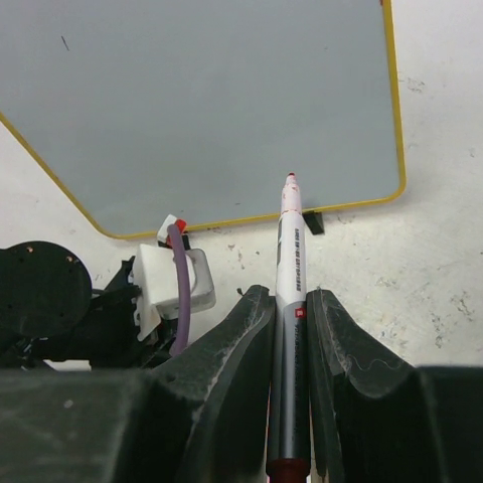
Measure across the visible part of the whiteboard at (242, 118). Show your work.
Actual size: about 35.4 cm
Endpoints: (1, 118), (398, 118)
Apparent size = 398 - 1 = 397 px
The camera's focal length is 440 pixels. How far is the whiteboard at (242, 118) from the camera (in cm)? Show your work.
Depth = focal length * actual size / apparent size = 440 * 35.4 / 397 = 39.2 cm
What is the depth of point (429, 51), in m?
0.541
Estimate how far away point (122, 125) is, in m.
0.391
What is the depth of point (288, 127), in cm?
38.6
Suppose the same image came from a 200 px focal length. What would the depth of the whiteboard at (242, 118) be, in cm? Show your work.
Depth = focal length * actual size / apparent size = 200 * 35.4 / 397 = 17.8 cm
